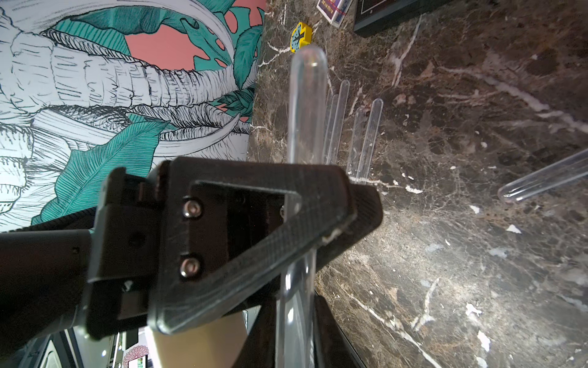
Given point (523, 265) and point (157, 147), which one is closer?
point (523, 265)

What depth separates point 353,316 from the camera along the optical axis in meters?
0.318

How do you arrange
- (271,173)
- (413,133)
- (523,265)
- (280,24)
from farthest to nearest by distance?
(280,24) > (413,133) > (523,265) > (271,173)

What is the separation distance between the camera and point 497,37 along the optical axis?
0.583ft

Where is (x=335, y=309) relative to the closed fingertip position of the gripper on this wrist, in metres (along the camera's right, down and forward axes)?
(0.076, 0.141, 0.257)

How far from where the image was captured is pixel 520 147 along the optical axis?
167 millimetres

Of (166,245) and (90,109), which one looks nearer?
(166,245)

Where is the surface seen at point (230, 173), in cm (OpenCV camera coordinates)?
(-2.4, -0.6, 8.2)

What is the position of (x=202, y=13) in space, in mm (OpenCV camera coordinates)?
(-231, -429, 538)

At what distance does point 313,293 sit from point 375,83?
0.278m

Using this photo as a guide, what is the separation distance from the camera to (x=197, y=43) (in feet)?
1.825

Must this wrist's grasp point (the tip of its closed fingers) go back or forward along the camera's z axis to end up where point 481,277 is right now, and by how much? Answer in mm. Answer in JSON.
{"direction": "forward", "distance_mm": 94}

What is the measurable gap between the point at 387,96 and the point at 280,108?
0.948 ft

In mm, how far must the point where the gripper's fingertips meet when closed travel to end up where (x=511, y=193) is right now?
199

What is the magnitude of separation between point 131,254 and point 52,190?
723 mm

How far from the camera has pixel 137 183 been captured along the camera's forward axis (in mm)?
95

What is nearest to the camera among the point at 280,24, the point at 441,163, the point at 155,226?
the point at 155,226

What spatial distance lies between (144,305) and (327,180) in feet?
0.291

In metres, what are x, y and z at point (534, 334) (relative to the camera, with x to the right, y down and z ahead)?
(0.193, 0.107, 0.162)

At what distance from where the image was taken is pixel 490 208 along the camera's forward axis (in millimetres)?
183

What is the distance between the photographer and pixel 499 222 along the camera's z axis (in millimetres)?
178

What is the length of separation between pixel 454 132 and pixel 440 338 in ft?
0.659

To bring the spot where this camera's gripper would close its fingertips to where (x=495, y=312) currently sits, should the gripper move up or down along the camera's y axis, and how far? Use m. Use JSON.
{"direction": "down", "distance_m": 0.051}

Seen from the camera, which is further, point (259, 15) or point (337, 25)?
point (259, 15)

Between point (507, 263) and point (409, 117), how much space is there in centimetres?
15.9

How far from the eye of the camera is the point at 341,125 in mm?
331

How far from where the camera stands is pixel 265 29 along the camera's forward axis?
1.862ft
